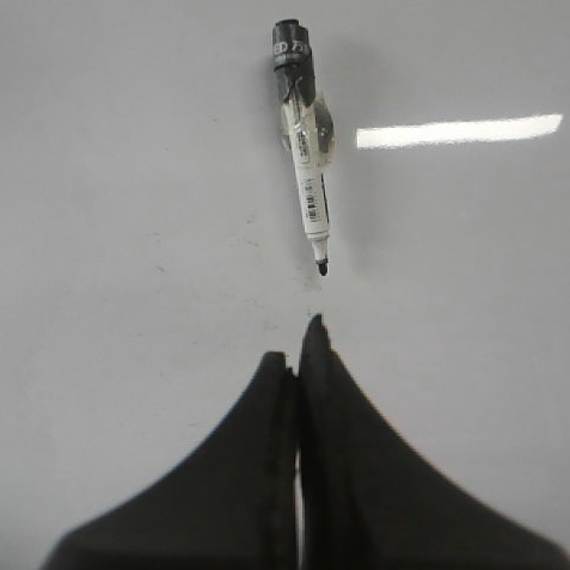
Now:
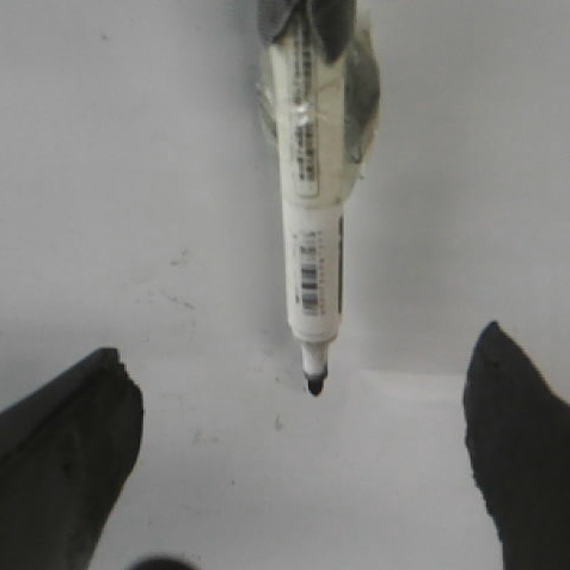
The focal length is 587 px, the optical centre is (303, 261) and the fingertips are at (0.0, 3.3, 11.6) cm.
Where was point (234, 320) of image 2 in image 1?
[280, 251]
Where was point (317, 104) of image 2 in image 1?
[304, 122]
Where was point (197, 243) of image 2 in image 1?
[259, 209]
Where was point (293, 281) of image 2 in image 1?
[304, 206]
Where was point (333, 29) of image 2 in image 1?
[306, 92]
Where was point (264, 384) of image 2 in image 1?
[299, 286]
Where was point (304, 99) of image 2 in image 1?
[298, 121]
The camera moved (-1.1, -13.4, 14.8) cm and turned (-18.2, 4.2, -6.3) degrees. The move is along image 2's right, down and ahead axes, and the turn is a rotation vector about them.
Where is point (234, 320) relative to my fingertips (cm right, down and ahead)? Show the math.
Same point in image 1: (280, 251)
Lens distortion: small
With the camera's turn undone = (280, 251) rotated by (18.2, -4.2, 6.3) degrees = (246, 51)
Parallax in y = 51 - 320 = -269 px
Pixels from centre = 51 - 261 = -210 px
Depth = (focal length × move down - pixels from centre × move ahead) / parallax = (587 × (-13.4) - (-210) × 14.8) / (-269) = (-7865.8 - (-3108)) / (-269) = -4757.8 / (-269) = 17.7 cm
Right of the camera = (x - centre x) × depth / focal length = (234 - 303) × 17.7 / 587 = -2.1 cm
Down from the camera = (y - centre y) × depth / focal length = (320 - 261) × 17.7 / 587 = 1.8 cm
Offset = (right, down, depth) - fingertips = (-2.1, 1.8, 17.7) - (0.0, 3.3, 11.6) = (-2.1, -1.5, 6.1) cm
Between the fingers? no
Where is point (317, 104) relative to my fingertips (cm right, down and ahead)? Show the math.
Same point in image 1: (304, 122)
Lens distortion: small
With the camera's turn undone = (304, 122) rotated by (18.2, -4.2, 6.3) degrees = (286, -101)
Parallax in y = -101 - 104 = -205 px
Pixels from centre = -101 - 261 = -362 px
Depth = (focal length × move down - pixels from centre × move ahead) / parallax = (587 × (-13.4) - (-362) × 14.8) / (-205) = (-7865.8 - (-5357.6)) / (-205) = -2508.2 / (-205) = 12.2 cm
Right of the camera = (x - centre x) × depth / focal length = (317 - 303) × 12.2 / 587 = 0.3 cm
Down from the camera = (y - centre y) × depth / focal length = (104 - 261) × 12.2 / 587 = -3.3 cm
Offset = (right, down, depth) - fingertips = (0.3, -3.3, 12.2) - (0.0, 3.3, 11.6) = (0.3, -6.6, 0.6) cm
Between the fingers? no
